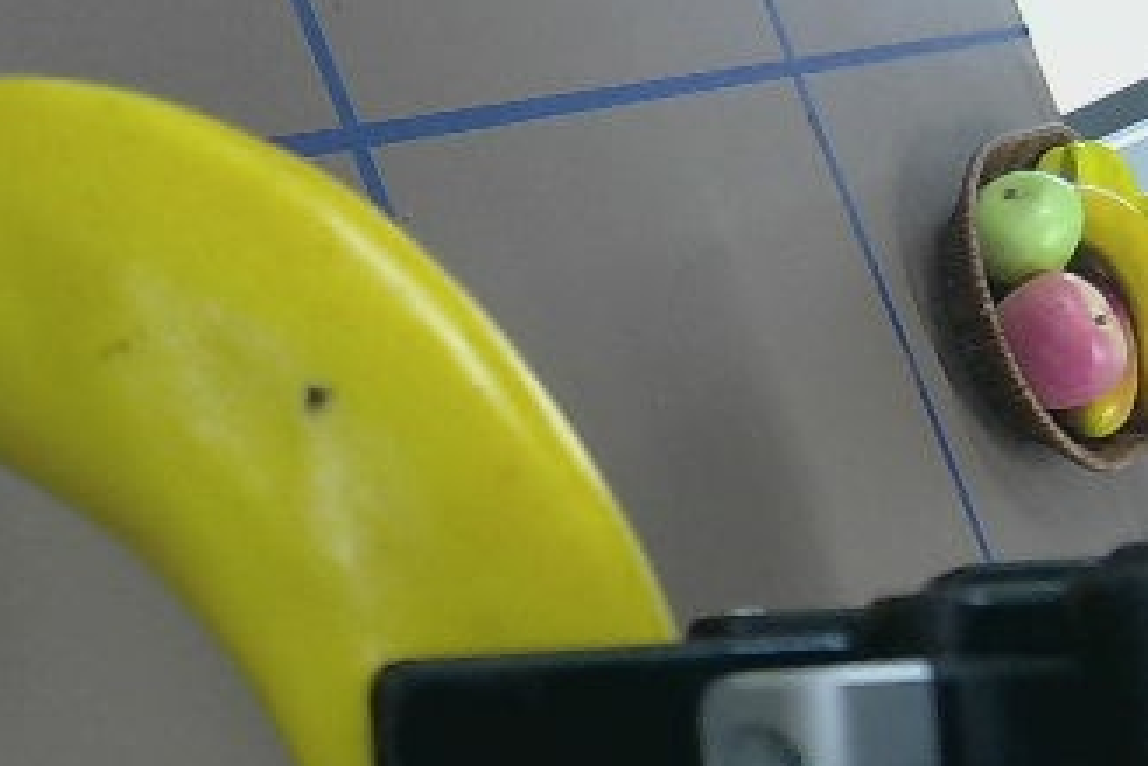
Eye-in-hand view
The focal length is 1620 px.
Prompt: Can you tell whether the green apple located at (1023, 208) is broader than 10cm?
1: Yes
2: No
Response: 2

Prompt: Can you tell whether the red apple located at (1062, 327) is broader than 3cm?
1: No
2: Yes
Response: 2

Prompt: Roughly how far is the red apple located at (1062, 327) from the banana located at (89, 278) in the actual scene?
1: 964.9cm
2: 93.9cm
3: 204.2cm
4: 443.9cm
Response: 2

